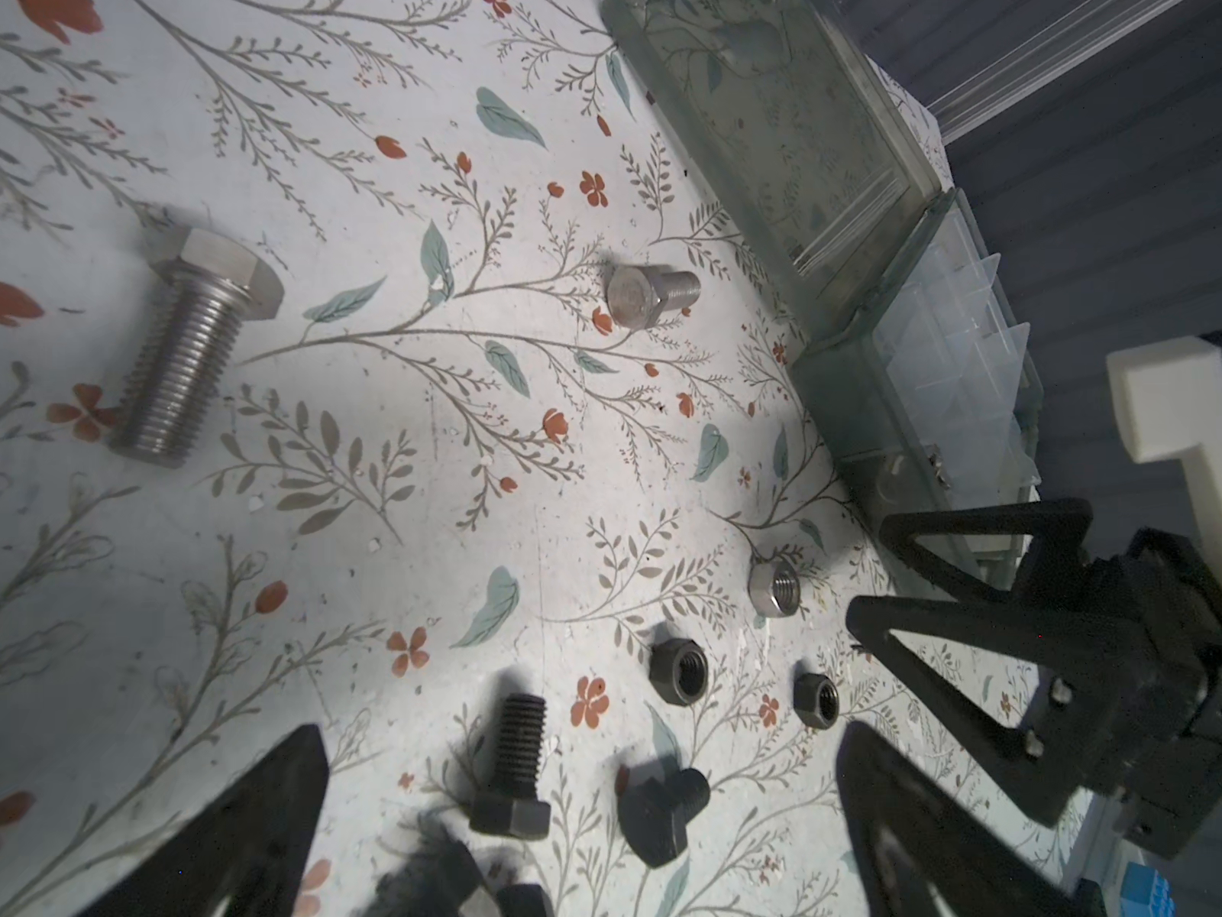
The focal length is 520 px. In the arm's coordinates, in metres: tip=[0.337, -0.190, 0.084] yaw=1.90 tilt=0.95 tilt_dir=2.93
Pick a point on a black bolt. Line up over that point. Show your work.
Black bolt: at (512, 813)
Where the gripper would land: (434, 712)
Offset right in the picture ≈ 0.016 m
Offset up in the picture ≈ -0.022 m
Picture right, in the arm's axes = (cos(yaw), sin(yaw)) = (cos(1.90), sin(1.90)) = (-0.323, 0.946)
Picture up, in the arm's axes = (-sin(yaw), cos(yaw)) = (-0.946, -0.323)
Move = offset right × picture right + offset up × picture up = 0.016 × (-0.323, 0.946) + (-0.022) × (-0.946, -0.323) = (0.016, 0.022) m
Goal = tip + move = (0.337, -0.190) + (0.016, 0.022) = (0.353, -0.168) m
Length of the move = √(0.016² + 0.022²) = 0.027 m
Lined up already (within 0.02 m)? 0.027 ≥ 0.02, so no
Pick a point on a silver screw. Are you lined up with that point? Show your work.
Silver screw: at (226, 284)
Where the gripper would land: (434, 712)
Offset right in the picture ≈ -0.067 m
Offset up in the picture ≈ 0.093 m
Picture right, in the arm's axes = (cos(yaw), sin(yaw)) = (cos(1.90), sin(1.90)) = (-0.323, 0.946)
Picture up, in the arm's axes = (-sin(yaw), cos(yaw)) = (-0.946, -0.323)
Move = offset right × picture right + offset up × picture up = -0.067 × (-0.323, 0.946) + 0.093 × (-0.946, -0.323) = (-0.066, -0.093) m
Goal = tip + move = (0.337, -0.190) + (-0.066, -0.093) = (0.271, -0.283) m
Length of the move = √((-0.066)² + (-0.093)²) = 0.114 m
Lined up (within 0.02 m)? 0.114 ≥ 0.02, so no
